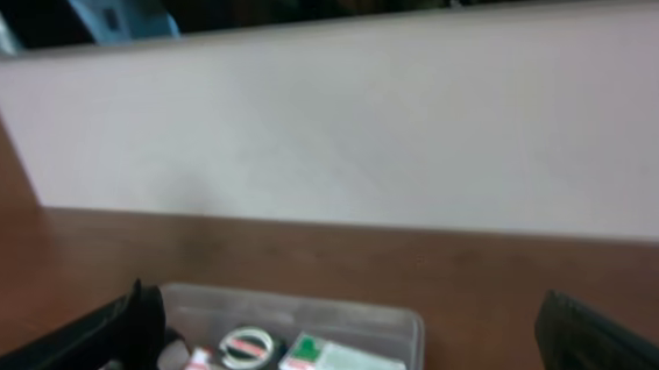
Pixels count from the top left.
In the photo, the container @ (382, 331) is found to the right of the gripper.
Along the camera's viewing axis, the container @ (382, 331) is 41 centimeters out.
